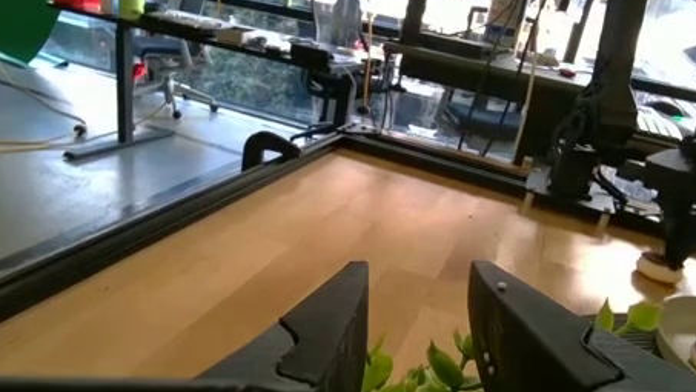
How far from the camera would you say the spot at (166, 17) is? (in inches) 69.1 in or so.
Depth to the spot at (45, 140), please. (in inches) Its depth is about 84.8 in.
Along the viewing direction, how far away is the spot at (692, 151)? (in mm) It's 505 mm away.
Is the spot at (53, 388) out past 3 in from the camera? no
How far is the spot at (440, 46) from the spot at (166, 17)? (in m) It comes to 1.150 m.
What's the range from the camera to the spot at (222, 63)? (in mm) Somewhere near 2855 mm.
